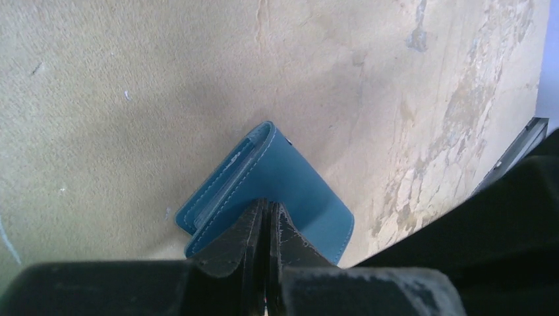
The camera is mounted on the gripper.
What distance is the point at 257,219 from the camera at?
The point at 257,219 sits about 0.113 m away.
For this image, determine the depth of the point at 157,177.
It's 0.134 m away.
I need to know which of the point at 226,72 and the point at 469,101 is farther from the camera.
I think the point at 469,101.
